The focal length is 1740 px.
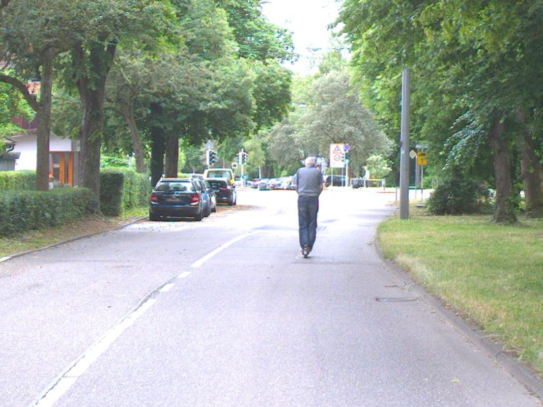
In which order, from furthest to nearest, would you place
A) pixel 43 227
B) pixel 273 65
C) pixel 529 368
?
pixel 273 65 > pixel 43 227 > pixel 529 368

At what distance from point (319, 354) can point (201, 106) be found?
6341cm

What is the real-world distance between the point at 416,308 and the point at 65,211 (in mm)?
21730

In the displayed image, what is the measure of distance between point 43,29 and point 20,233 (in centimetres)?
413

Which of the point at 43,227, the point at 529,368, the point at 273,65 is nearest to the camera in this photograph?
the point at 529,368

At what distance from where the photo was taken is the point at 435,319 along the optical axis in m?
18.5

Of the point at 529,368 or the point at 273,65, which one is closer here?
the point at 529,368

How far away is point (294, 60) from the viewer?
258 ft

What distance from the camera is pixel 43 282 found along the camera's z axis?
77.6 feet

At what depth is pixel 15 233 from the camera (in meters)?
35.0

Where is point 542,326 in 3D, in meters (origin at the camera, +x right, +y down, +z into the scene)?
(2.43, 1.09, 15.59)

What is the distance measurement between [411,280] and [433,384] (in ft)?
42.2

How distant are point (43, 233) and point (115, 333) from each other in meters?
21.2

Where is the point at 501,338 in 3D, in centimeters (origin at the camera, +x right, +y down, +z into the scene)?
(200, 116, 1514)

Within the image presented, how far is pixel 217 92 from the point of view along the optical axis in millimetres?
73501

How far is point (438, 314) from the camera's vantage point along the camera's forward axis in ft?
63.0

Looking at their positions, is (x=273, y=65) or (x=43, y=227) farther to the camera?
(x=273, y=65)

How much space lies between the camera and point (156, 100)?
76.3 metres

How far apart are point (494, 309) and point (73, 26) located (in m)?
19.5

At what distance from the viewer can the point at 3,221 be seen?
34.0 meters

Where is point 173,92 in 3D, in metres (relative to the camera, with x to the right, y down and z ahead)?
(-4.30, -4.84, 76.67)

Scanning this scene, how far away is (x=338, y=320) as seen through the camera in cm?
1816
